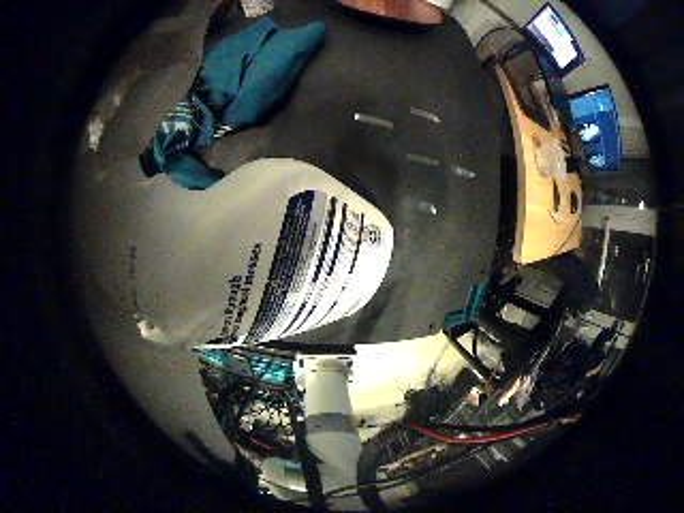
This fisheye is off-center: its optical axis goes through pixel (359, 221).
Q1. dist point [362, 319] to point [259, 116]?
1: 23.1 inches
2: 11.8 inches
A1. 2

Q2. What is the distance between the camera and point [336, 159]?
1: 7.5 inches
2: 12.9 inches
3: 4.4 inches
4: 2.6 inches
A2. 1

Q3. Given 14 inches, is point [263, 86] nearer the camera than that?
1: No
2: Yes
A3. 2

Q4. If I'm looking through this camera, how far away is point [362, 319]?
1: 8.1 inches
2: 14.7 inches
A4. 1

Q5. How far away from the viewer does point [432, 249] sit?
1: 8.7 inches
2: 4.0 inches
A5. 1

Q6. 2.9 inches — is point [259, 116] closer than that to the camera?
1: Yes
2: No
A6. 2

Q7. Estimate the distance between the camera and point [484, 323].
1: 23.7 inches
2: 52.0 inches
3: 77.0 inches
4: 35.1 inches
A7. 1

